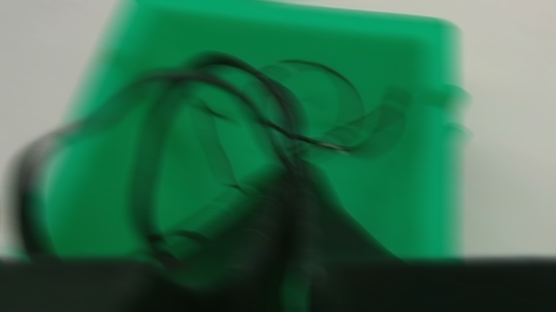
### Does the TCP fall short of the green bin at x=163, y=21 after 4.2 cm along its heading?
yes

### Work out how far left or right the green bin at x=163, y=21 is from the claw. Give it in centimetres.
left 4.9

